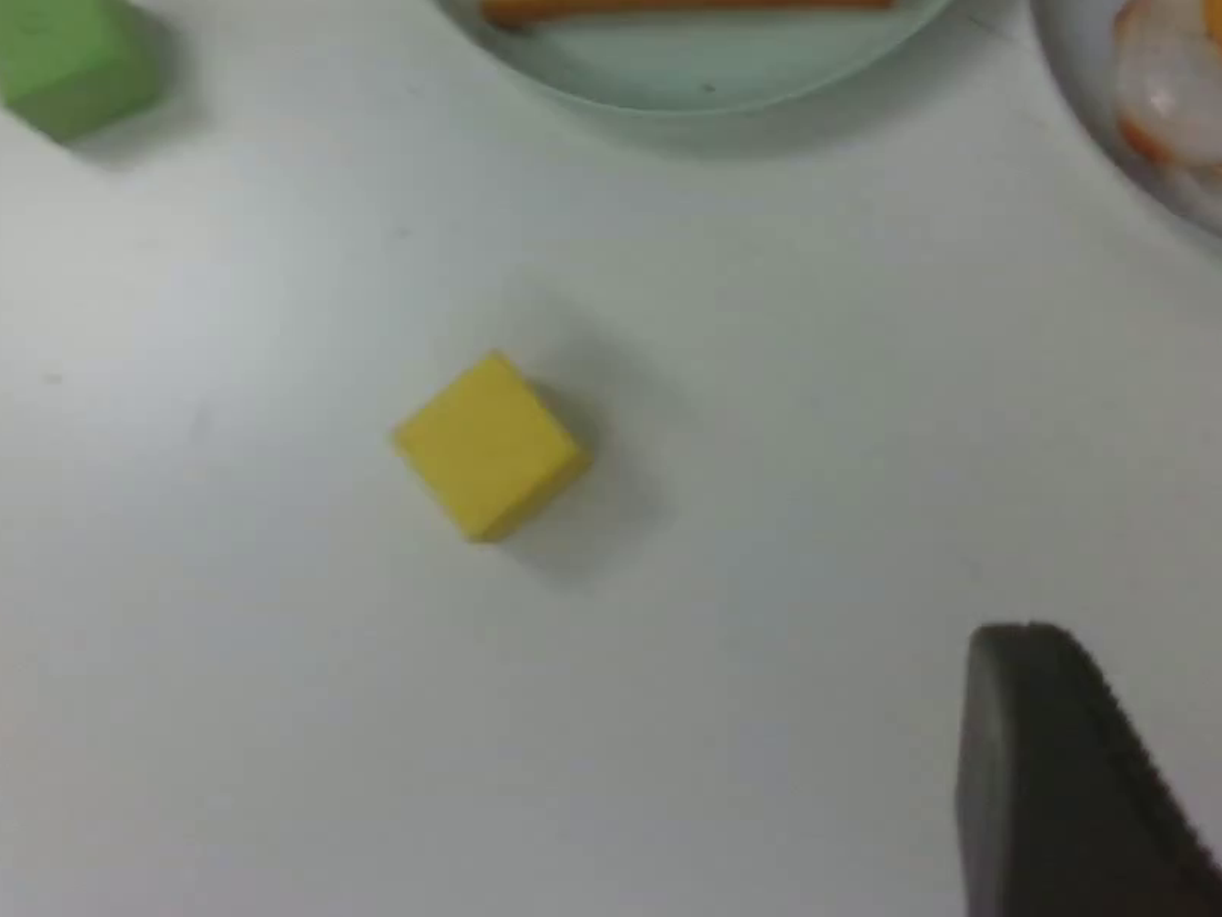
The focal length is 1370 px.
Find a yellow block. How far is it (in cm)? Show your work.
Location: (490, 450)
Edge pixels: (442, 393), (536, 509)
Size in the image = sqrt((536 - 442)^2 + (509 - 393)^2) = 149 px
Real size: about 3.8 cm
Distance = focal length * real size / size in the image = 1370 * 3.8 / 149 = 34.9 cm
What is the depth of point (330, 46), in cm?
41.1
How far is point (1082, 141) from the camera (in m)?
0.383
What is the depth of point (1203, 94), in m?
0.371
